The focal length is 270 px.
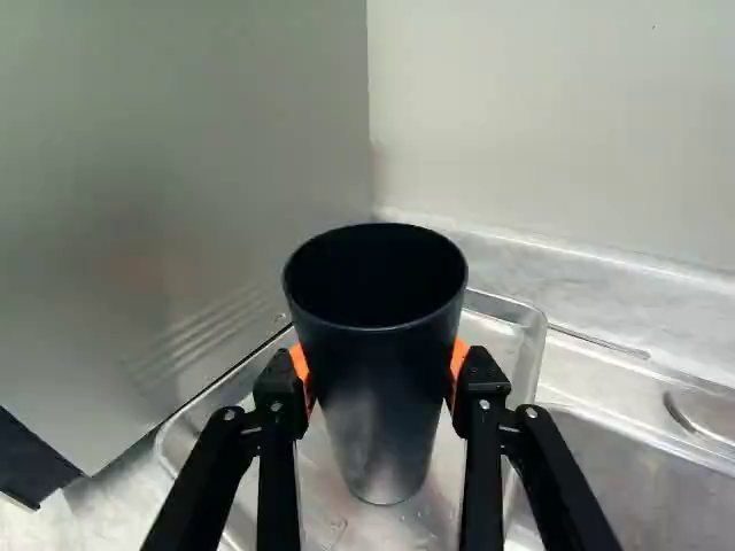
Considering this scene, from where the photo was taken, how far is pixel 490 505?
86 mm

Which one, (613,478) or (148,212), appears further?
(613,478)

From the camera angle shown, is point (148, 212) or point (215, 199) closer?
point (148, 212)

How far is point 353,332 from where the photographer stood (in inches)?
3.47

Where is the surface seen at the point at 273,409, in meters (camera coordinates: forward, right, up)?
(0.118, -0.045, -0.053)

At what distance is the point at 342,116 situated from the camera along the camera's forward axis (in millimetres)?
266

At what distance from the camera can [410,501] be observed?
0.602 feet

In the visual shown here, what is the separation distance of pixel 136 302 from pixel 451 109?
350mm

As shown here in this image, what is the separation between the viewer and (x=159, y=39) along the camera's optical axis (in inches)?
5.24

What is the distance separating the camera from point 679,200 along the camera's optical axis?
25.0cm

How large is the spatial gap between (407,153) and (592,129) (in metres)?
0.201

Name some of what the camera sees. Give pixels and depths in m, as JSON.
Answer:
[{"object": "metal tray", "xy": [523, 392], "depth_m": 0.236}, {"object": "black cup", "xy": [385, 385], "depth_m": 0.103}]

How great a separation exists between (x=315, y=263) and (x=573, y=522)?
13.3cm

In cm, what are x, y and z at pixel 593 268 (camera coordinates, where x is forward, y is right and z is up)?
(29.5, 23.5, 2.1)

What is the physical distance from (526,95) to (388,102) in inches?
6.34

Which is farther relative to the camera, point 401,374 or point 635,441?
point 635,441

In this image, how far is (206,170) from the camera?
6.83 inches

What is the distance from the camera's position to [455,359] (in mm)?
131
